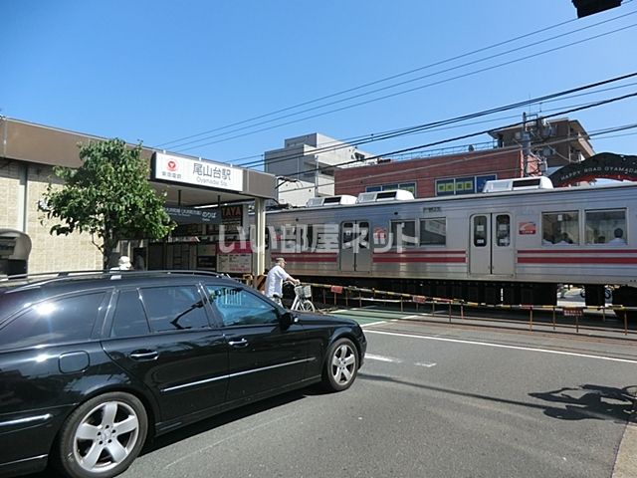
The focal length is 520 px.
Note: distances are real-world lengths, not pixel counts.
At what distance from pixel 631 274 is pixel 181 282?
12000 millimetres

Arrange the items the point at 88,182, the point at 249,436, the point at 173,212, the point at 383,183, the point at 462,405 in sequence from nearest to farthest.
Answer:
the point at 249,436 < the point at 462,405 < the point at 88,182 < the point at 173,212 < the point at 383,183

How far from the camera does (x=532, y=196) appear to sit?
14320 millimetres

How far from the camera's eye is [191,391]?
4.60 meters

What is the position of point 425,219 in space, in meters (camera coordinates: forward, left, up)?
(16.06, -3.28, 0.60)

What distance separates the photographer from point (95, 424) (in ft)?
13.0

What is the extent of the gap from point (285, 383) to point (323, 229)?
503 inches

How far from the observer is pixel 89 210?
8430 millimetres

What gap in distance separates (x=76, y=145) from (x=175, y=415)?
733 cm

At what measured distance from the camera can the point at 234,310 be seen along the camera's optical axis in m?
5.38

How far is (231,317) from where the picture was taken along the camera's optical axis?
5270mm

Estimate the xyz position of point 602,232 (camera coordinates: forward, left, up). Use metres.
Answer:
(13.34, -7.24, 0.16)

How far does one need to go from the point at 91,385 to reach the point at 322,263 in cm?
1441

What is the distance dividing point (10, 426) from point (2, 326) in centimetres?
70

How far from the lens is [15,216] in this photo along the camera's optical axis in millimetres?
9844

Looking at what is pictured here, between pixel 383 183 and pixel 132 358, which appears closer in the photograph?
pixel 132 358

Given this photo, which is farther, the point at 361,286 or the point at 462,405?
the point at 361,286

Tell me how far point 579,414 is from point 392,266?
11.1 m

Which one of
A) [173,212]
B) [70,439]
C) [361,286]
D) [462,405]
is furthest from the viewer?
[361,286]

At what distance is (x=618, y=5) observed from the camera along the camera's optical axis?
227 inches

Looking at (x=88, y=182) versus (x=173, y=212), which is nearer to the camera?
(x=88, y=182)

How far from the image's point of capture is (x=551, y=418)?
5406 mm

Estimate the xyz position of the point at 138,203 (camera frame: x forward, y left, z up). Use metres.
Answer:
(8.67, 2.98, 0.59)
